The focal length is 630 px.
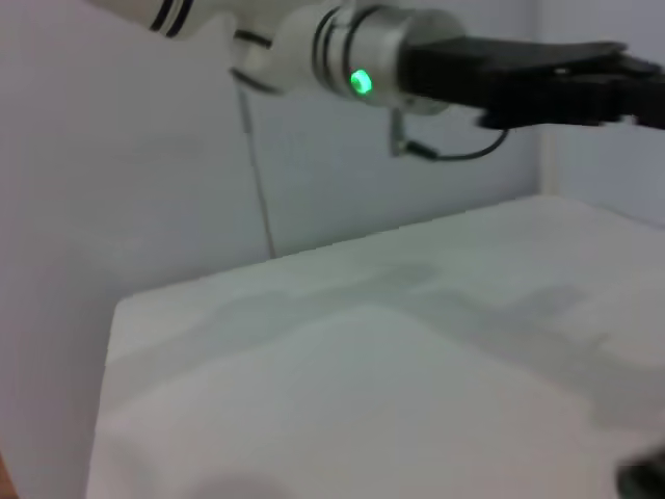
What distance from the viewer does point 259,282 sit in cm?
73.4

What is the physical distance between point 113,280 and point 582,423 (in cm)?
59.3

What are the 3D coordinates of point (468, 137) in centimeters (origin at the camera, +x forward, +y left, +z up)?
(87.9, -17.9, 15.8)

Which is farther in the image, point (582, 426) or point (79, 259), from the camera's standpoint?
point (79, 259)

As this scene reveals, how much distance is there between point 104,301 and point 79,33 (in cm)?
32.3

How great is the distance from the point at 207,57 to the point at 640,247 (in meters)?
0.533

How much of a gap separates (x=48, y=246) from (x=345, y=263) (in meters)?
0.359

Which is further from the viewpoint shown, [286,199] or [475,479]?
[286,199]

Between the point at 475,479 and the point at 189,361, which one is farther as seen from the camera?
the point at 189,361

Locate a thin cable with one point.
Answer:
(257,176)

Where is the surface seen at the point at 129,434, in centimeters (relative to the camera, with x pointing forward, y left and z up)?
(49.1, 16.2, -14.2)

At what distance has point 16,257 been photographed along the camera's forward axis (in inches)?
29.87

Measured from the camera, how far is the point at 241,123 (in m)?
0.780

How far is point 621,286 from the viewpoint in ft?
1.995

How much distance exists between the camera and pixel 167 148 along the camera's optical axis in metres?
0.765

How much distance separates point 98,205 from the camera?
2.510 ft

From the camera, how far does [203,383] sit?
1.776 ft

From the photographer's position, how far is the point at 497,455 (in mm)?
397
